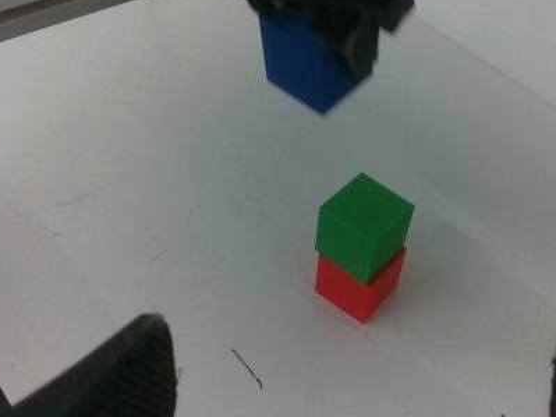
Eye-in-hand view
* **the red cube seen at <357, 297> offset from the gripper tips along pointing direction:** 32 cm
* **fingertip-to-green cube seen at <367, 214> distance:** 33 cm
